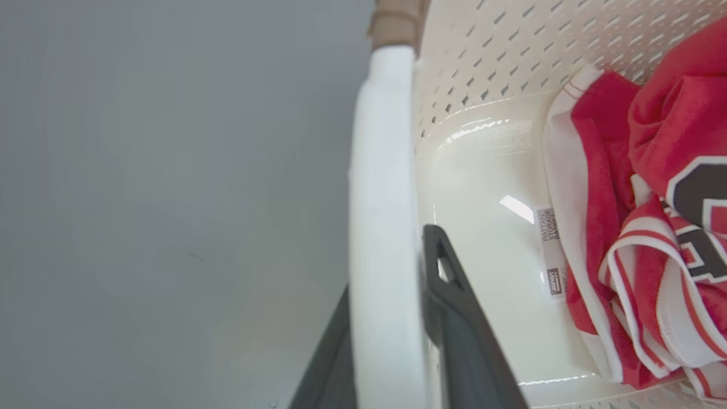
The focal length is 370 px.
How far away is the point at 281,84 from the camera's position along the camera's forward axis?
24.6 cm

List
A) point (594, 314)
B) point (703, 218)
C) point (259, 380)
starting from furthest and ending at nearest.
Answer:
point (259, 380) → point (594, 314) → point (703, 218)

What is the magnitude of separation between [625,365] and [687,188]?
0.099 metres

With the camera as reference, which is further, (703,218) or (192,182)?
(192,182)

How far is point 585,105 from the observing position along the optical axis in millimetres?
169

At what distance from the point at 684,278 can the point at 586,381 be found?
0.089 metres

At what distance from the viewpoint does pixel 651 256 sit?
0.448 feet

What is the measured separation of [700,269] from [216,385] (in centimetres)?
26.3

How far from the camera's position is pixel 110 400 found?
0.793 feet

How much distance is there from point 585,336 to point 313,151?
191 mm

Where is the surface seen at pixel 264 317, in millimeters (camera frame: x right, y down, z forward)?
(-63, 72, 236)

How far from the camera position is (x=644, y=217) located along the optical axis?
0.134m

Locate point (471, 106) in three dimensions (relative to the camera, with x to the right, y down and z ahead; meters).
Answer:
(0.055, -0.050, 0.183)

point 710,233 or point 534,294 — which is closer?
point 710,233

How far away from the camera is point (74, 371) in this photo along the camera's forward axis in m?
0.245

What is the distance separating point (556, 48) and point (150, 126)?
24.8 centimetres

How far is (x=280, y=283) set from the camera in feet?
0.778

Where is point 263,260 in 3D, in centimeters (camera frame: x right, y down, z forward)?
(-6.4, 3.6, 23.9)

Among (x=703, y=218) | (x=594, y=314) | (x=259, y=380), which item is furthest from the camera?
(x=259, y=380)

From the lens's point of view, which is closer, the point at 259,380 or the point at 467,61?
the point at 467,61

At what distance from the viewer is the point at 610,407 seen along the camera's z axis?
0.174 m

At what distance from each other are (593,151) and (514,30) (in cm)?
7.1

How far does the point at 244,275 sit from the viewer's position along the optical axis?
0.239 m
